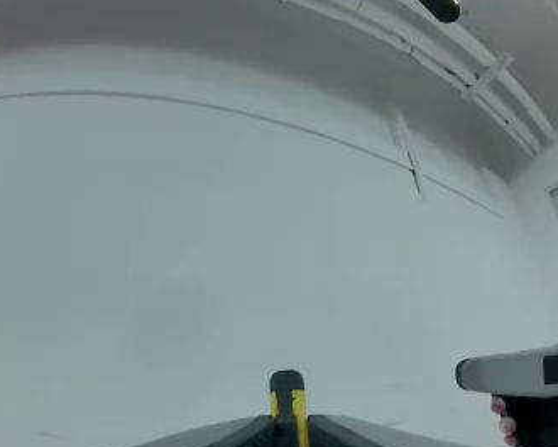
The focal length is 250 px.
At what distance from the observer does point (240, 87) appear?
43.45 inches

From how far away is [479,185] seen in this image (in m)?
1.53

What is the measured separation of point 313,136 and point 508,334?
1.34 meters

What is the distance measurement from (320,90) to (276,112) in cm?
40.5

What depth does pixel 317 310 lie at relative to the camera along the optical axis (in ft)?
2.20

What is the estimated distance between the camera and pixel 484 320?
901mm

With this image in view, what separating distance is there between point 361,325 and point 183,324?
501 millimetres

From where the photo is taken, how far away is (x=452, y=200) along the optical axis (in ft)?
4.10

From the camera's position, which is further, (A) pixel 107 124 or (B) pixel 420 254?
(B) pixel 420 254

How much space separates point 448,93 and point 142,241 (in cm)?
232.5

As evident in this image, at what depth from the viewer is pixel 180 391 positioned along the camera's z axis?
1.519 ft

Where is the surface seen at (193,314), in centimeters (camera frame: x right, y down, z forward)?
(-20.8, 21.0, 56.9)

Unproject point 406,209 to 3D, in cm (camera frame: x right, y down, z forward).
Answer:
(54.2, -8.0, 104.4)

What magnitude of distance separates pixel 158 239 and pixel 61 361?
37.6cm

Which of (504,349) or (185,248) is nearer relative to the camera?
(185,248)

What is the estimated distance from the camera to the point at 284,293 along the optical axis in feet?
2.19

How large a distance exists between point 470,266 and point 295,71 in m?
1.32

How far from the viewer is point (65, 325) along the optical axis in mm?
459

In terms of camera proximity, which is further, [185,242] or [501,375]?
[185,242]

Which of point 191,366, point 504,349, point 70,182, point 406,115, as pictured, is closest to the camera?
point 191,366

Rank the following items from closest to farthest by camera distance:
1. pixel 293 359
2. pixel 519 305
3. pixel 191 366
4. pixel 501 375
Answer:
1. pixel 501 375
2. pixel 191 366
3. pixel 293 359
4. pixel 519 305

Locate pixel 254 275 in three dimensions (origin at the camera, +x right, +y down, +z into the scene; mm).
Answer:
(-66, 136, 670)

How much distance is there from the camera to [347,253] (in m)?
0.81
